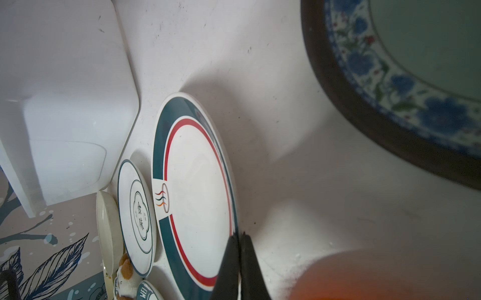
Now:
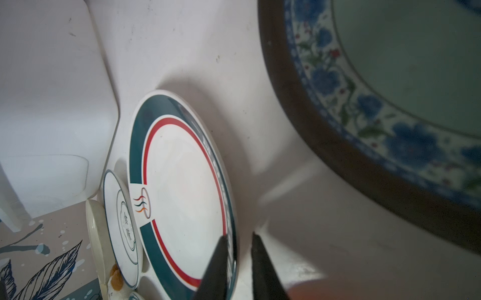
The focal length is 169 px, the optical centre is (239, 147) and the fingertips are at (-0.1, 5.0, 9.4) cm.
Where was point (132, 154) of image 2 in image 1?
[155, 152]
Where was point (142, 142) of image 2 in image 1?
[164, 140]
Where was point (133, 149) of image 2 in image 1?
[156, 147]
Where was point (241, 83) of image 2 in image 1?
[273, 70]
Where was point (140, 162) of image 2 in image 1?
[162, 159]
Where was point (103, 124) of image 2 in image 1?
[123, 114]
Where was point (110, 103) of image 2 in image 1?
[131, 95]
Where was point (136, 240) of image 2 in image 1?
[149, 230]
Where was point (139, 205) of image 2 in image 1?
[159, 199]
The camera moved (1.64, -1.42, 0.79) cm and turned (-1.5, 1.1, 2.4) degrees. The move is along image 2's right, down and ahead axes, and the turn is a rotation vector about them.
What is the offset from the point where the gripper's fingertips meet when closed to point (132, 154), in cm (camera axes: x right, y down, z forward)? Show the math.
In image 1: (155, 152)
Lens distortion: small
With the camera's turn undone = (155, 152) rotated by (1.5, -1.1, -2.4) degrees = (151, 151)
Parallax in x = 151 - 132 = 19 px
Pixels from centre = 151 - 239 = -88 px
Depth = (focal length × move right - pixels from centre × move ahead) / parallax = (169 × 1.64 - (-88) × 0.79) / 19 = (277.16 - (-69.52)) / 19 = 346.68 / 19 = 18.2 cm
Right of the camera = (x - centre x) × depth / focal length = (132 - 239) × 18.2 / 169 = -11.5 cm
Down from the camera = (y - centre y) × depth / focal length = (154 - 147) × 18.2 / 169 = 0.8 cm
Offset = (right, down, depth) - fingertips = (-11.5, 0.8, 18.2) - (-0.1, 5.0, 9.4) = (-11.4, -4.2, 8.8) cm
Would closing now pinch that exact spot? no
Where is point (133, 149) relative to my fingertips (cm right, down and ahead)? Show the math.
In image 1: (156, 147)
Lens distortion: small
With the camera's turn undone = (156, 147) rotated by (1.5, -1.1, -2.4) degrees = (152, 146)
Parallax in x = 152 - 133 = 19 px
Pixels from centre = 152 - 239 = -87 px
Depth = (focal length × move right - pixels from centre × move ahead) / parallax = (169 × 1.64 - (-87) × 0.79) / 19 = (277.16 - (-68.73)) / 19 = 345.89 / 19 = 18.2 cm
Right of the camera = (x - centre x) × depth / focal length = (133 - 239) × 18.2 / 169 = -11.4 cm
Down from the camera = (y - centre y) × depth / focal length = (149 - 147) × 18.2 / 169 = 0.2 cm
Offset = (right, down, depth) - fingertips = (-11.4, 0.2, 18.2) - (-0.1, 5.0, 9.4) = (-11.3, -4.8, 8.8) cm
Would closing now pinch that exact spot? no
